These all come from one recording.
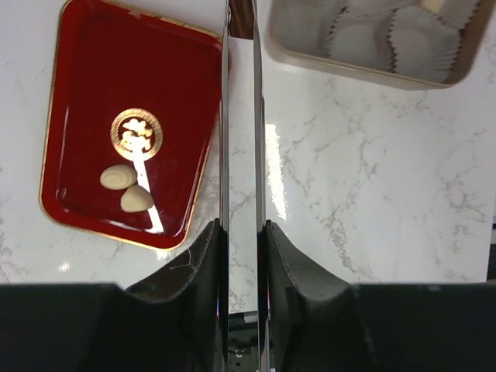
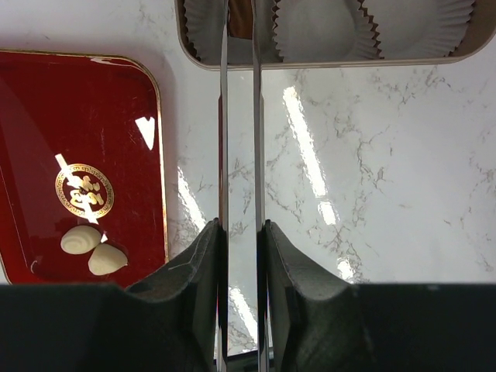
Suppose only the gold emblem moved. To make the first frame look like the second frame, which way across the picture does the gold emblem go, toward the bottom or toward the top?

toward the bottom

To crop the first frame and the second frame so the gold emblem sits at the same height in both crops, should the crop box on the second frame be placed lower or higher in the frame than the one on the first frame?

lower

